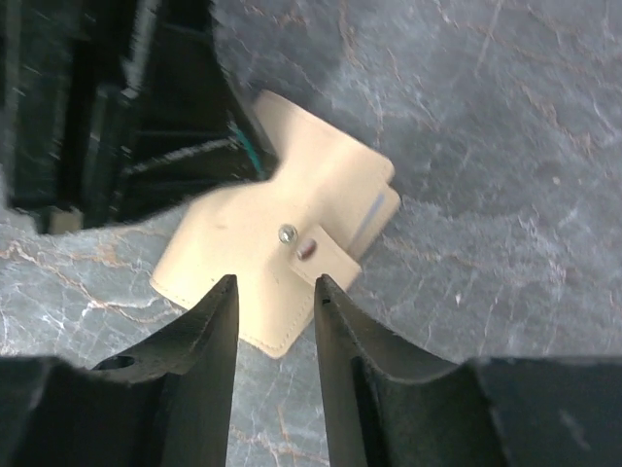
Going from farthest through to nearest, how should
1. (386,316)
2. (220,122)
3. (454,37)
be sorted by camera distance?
(386,316) > (454,37) > (220,122)

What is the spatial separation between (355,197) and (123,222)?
0.330 ft

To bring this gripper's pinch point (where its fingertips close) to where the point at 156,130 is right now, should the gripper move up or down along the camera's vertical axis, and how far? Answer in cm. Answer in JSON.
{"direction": "up", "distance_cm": 4.9}

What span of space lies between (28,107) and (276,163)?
0.108 meters

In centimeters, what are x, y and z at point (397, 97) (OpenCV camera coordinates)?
(4.0, -6.4, 20.3)

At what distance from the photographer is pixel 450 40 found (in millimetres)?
200

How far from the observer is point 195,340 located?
8.6 cm

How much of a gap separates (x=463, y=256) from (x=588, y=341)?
8.7 cm

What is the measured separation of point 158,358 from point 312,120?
0.436ft

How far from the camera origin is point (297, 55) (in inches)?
7.67

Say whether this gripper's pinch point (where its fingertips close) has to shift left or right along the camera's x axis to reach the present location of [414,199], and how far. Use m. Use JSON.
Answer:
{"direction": "right", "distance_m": 0.063}

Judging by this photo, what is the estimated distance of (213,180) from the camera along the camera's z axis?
15.9 cm

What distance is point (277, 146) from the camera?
185mm

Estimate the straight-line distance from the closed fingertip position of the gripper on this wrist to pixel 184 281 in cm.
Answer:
6.5

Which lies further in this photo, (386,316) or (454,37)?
(386,316)

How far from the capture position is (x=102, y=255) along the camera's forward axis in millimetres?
204

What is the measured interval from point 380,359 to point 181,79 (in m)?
0.094

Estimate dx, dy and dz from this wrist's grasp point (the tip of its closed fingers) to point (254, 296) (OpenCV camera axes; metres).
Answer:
(-0.014, 0.012, 0.046)

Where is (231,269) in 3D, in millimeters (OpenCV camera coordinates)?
(-37, 16, 192)

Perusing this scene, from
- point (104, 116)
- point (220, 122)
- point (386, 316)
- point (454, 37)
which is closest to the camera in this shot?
point (104, 116)

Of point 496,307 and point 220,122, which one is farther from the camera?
point 496,307

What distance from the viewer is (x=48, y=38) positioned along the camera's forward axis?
7.8 cm

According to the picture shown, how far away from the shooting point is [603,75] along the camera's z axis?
0.687ft

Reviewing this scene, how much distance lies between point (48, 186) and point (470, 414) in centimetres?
10.4

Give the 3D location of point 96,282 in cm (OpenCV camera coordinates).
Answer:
(-10.9, 2.5, 20.6)

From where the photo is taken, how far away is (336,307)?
0.360 feet
